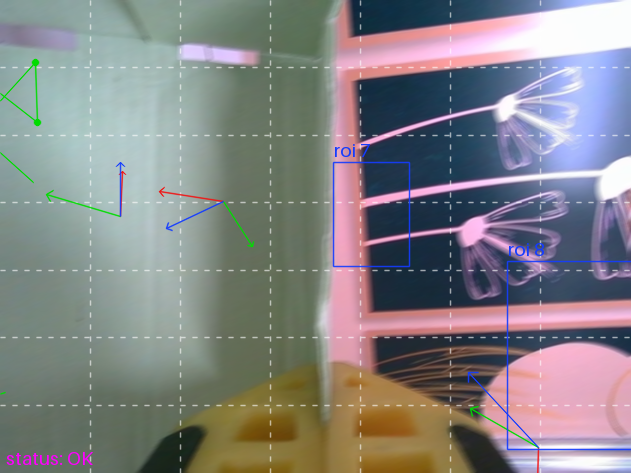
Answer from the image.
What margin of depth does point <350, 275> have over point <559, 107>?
around 10.6 centimetres
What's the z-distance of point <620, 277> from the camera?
around 49.7 centimetres
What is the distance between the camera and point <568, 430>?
around 61.1 centimetres
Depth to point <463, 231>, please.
around 49.3 centimetres
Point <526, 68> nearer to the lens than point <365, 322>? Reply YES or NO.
YES
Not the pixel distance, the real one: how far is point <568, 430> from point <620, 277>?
around 27.7 centimetres
